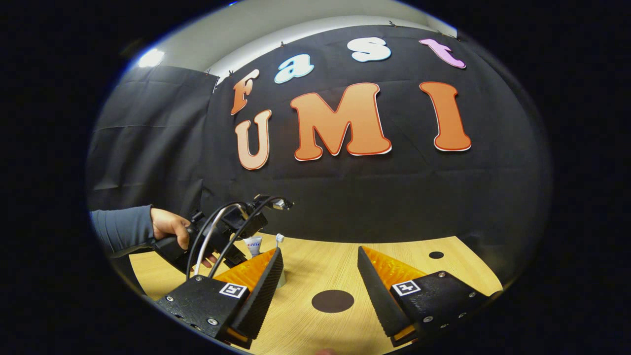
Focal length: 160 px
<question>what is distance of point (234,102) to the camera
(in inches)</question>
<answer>29.5</answer>
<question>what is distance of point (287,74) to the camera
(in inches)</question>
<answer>22.9</answer>
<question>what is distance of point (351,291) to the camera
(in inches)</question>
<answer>10.4</answer>
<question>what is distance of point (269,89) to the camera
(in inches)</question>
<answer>24.9</answer>
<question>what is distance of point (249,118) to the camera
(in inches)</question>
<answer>27.5</answer>
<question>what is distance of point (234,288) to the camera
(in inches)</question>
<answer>2.5</answer>
